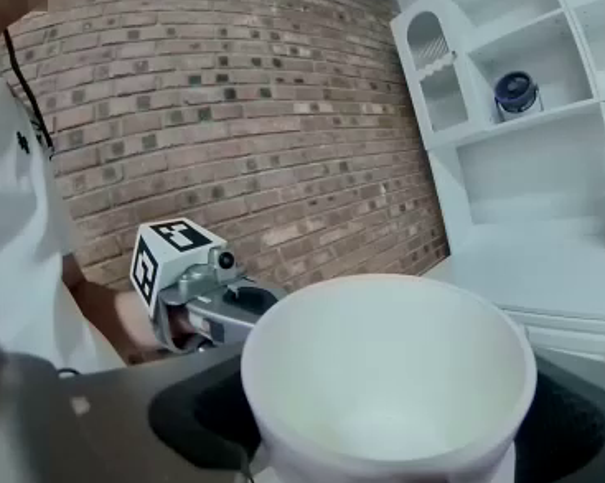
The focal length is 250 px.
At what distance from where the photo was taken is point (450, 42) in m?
0.669

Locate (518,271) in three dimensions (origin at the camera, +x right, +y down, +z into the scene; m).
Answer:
(0.711, 0.115, 0.624)

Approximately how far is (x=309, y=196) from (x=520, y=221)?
3.248ft

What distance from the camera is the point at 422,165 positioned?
1.123m

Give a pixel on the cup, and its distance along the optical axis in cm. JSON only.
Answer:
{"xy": [389, 383], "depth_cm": 10.2}

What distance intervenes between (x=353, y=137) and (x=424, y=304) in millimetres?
975

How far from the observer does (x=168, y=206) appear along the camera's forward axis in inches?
27.90

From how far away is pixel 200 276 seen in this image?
25.7 centimetres

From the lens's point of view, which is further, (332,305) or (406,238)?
(406,238)

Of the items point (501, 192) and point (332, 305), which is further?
point (501, 192)

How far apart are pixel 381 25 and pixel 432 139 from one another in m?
0.748

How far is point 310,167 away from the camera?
879 mm

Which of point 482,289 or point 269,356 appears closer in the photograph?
point 269,356

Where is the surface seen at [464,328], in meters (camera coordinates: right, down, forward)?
(0.066, 0.039, 0.087)

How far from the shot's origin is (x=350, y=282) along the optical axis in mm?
111

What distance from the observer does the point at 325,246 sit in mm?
899

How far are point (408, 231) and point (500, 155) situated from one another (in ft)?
1.939

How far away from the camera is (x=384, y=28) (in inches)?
40.55
